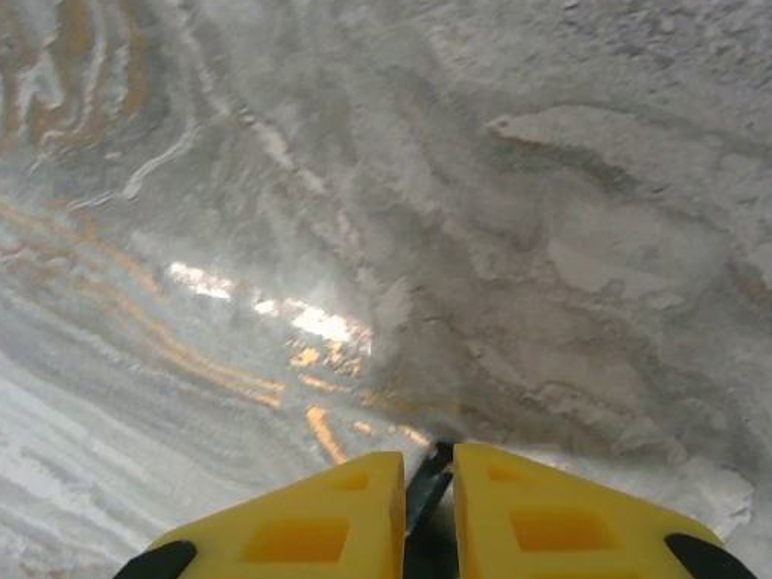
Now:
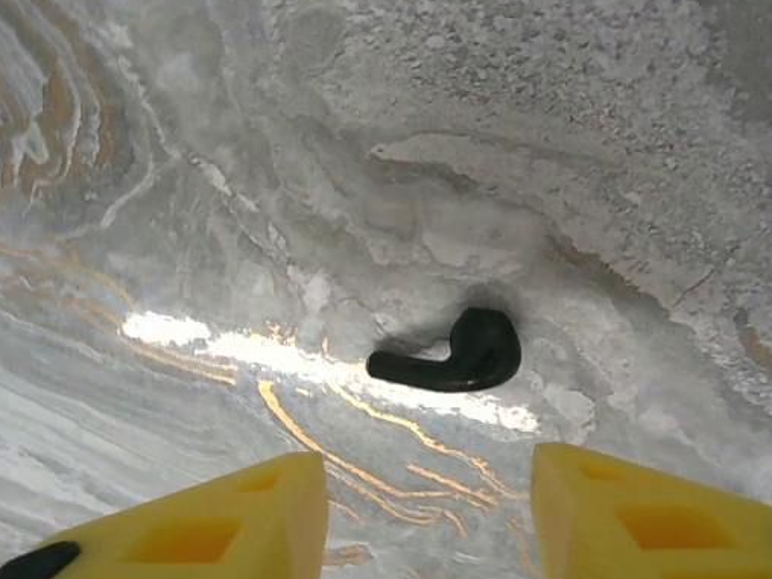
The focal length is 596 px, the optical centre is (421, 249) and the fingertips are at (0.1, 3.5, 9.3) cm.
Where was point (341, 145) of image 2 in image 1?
[448, 112]
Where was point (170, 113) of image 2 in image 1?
[220, 52]
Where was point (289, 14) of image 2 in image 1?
out of view
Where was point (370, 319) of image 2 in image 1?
[462, 349]
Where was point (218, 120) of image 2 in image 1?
[282, 66]
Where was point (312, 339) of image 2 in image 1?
[381, 365]
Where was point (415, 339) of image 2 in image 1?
[519, 380]
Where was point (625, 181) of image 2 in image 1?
out of view
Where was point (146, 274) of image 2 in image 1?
[177, 261]
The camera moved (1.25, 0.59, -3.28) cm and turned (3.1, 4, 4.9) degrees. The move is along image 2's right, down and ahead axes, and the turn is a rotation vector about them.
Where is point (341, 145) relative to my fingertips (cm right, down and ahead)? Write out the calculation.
Same point in image 1: (448, 112)
Lens distortion: small
With the camera's turn undone = (448, 112) rotated by (-3.1, -4, -4.9) degrees = (396, 146)
Disparity in x = 396 - 341 = 55 px
Pixels from centre = 396 - 421 = -25 px
Depth = (focal length · move right - pixels from centre · move ahead) / disparity = (596 · 1.25 - (-25) · (-3.28)) / 55 = (745 - 82) / 55 = 663 / 55 = 12.1 cm
Right of the camera = (x - centre x) · depth / focal length = (341 - 421) · 12.1 / 596 = -1.6 cm
Down from the camera = (y - centre y) · depth / focal length = (145 - 249) · 12.1 / 596 = -2.1 cm
Offset = (right, down, depth) - fingertips = (-1.6, -2.1, 12.1) - (0.1, 3.5, 9.3) = (-1.7, -5.6, 2.8) cm
Between the fingers? no
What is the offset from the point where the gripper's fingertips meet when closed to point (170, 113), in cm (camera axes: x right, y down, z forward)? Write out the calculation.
Same point in image 1: (220, 52)
Lens distortion: small
With the camera's turn undone = (220, 52) rotated by (-3.1, -4, -4.9) degrees = (161, 102)
Disparity in y = 102 - 113 = -11 px
Pixels from centre = 102 - 249 = -147 px
Depth = (focal length · move down - pixels from centre · move ahead) / disparity = (596 · 0.59 - (-147) · (-3.28)) / (-11) = (351.64 - 482.16) / (-11) = -130.52 / (-11) = 11.9 cm
Right of the camera = (x - centre x) · depth / focal length = (170 - 421) · 11.9 / 596 = -5.0 cm
Down from the camera = (y - centre y) · depth / focal length = (113 - 249) · 11.9 / 596 = -2.7 cm
Offset = (right, down, depth) - fingertips = (-5.0, -2.7, 11.9) - (0.1, 3.5, 9.3) = (-5.1, -6.2, 2.6) cm
Between the fingers? no
